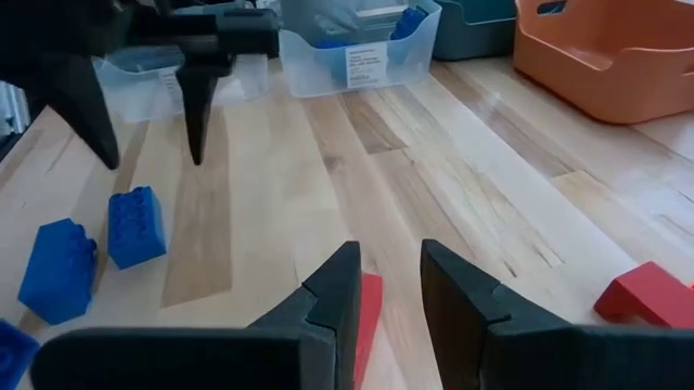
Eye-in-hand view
Operator: Switching this landscape shot to portrait by rotating it 90 degrees to the left, is the red block located at (x=646, y=296) below or above the blue block located at (x=136, y=229)?
Robot: above
Operator: Between the blue block located at (x=136, y=229) and the image centre, which has the larger pixel x-coordinate, the centre or the object?
Robot: the centre
